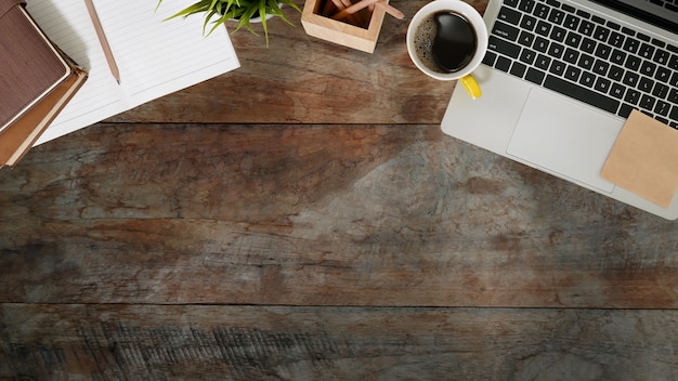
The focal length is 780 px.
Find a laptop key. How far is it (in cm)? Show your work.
Pixel: (581, 93)
Endpoints: (545, 80), (617, 107)
Span in pixels = √((617 − 545)² + (107 − 80)²) = 77 px
Actual span ≈ 9.0 cm
Distance = focal length × actual span ÷ span in pixels = 780 × 9.0 ÷ 77 = 91.2 cm
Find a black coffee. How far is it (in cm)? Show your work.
Pixel: (445, 42)
Endpoints: (419, 24), (469, 61)
Span in pixels = √((469 − 419)² + (61 − 24)²) = 62 px
Actual span ≈ 7.1 cm
Distance = focal length × actual span ÷ span in pixels = 780 × 7.1 ÷ 62 = 89.3 cm
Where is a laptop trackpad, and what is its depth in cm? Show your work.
Pixel: (564, 138)
Endpoints: (520, 117), (607, 157)
Span in pixels = √((607 − 520)² + (157 − 117)²) = 96 px
Actual span ≈ 11.2 cm
Distance = focal length × actual span ÷ span in pixels = 780 × 11.2 ÷ 96 = 91.0 cm
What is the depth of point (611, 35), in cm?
91.0
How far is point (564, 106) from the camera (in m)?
0.91
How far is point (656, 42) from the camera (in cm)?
91.0
